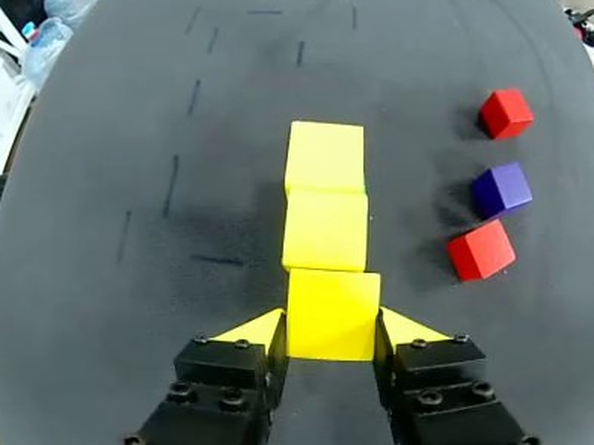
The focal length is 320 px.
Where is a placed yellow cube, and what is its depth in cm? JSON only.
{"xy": [326, 224], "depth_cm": 11.3}
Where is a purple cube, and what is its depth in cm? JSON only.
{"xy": [501, 189], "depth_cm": 19.3}
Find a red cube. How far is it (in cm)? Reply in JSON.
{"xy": [481, 252], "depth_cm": 17.9}
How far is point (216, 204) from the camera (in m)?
0.208
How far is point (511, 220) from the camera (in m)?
0.219
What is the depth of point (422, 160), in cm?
23.0
